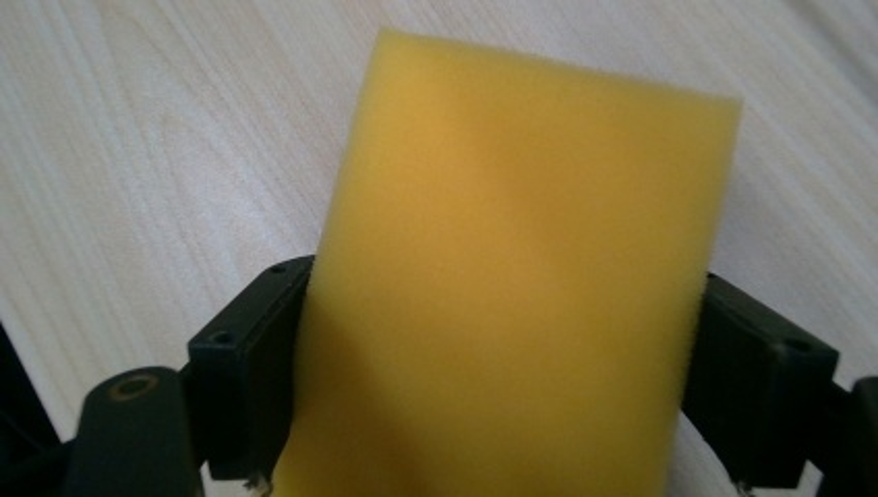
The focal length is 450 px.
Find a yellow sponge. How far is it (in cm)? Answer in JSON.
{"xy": [504, 293], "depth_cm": 7.5}
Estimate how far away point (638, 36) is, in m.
0.116
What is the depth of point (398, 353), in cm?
7.6
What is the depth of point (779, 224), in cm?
11.0
